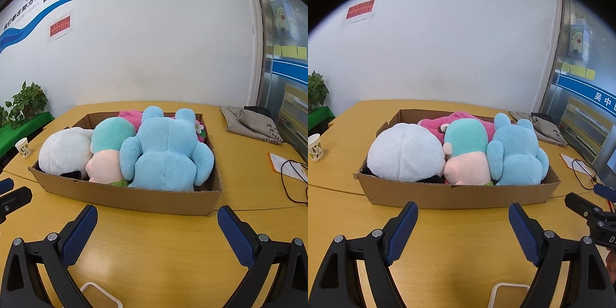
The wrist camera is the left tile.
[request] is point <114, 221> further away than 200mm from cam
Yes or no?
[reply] yes
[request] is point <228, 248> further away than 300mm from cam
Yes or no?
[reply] no
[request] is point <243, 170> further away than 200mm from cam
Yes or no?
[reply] yes
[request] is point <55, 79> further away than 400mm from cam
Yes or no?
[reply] yes
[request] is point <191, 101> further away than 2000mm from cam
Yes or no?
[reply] no
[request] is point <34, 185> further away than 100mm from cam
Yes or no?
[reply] yes
